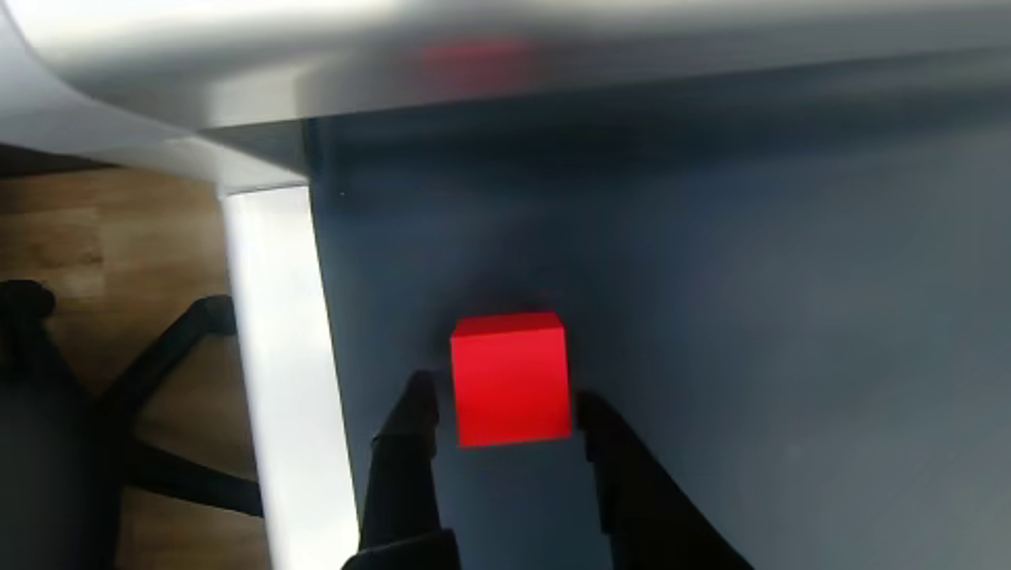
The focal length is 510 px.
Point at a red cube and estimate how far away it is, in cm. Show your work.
Pixel: (510, 361)
Endpoints: (453, 384), (567, 374)
Apparent span = √((567 − 453)² + (384 − 374)²) = 114 px
Actual span ≈ 3.3 cm
Depth = focal length × actual span / apparent span = 510 × 3.3 / 114 = 14.8 cm
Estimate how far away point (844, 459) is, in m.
0.189
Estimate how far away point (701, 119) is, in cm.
19.1
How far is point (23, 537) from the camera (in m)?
0.580
